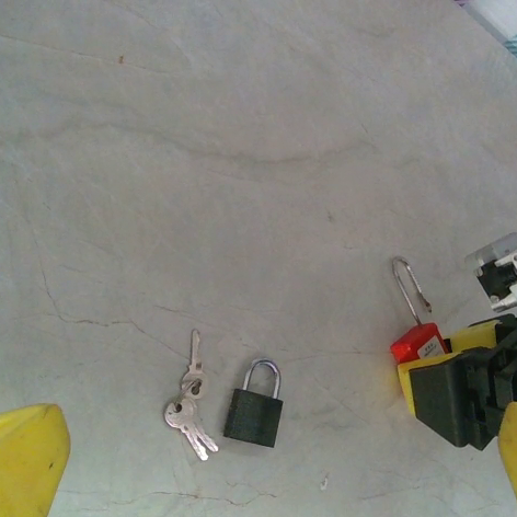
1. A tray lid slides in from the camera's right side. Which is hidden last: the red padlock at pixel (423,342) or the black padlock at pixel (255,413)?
The black padlock
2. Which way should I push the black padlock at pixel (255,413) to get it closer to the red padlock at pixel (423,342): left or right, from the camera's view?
Right
